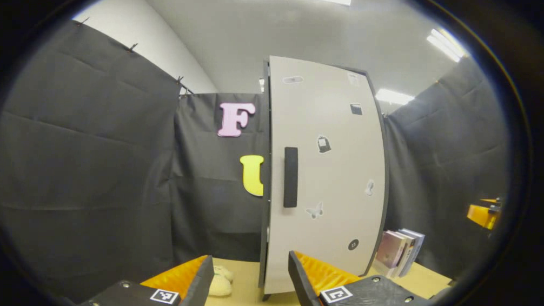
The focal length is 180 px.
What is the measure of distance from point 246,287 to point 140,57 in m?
1.678

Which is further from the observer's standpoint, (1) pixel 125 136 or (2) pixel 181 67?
(2) pixel 181 67

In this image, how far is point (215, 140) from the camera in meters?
1.254

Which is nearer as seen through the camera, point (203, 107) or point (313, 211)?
point (313, 211)

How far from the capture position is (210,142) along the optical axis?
1.237 m

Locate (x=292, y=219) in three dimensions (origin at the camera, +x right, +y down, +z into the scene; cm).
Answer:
(6.0, 19.7, 42.3)

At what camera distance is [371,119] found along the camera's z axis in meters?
0.496

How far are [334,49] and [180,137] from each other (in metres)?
2.432

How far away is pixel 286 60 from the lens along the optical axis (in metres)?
0.544

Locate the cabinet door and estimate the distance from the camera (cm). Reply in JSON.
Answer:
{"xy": [324, 173], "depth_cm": 45.4}

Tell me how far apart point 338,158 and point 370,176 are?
12.6 cm

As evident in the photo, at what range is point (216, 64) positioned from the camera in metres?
2.556

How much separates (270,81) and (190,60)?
2460mm

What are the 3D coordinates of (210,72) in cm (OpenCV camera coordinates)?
(-106.8, -172.7, 275.9)

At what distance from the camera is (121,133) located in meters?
0.692

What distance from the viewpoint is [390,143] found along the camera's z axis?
1236 millimetres

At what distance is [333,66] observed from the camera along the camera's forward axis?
54.8 cm

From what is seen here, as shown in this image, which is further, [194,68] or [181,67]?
[194,68]
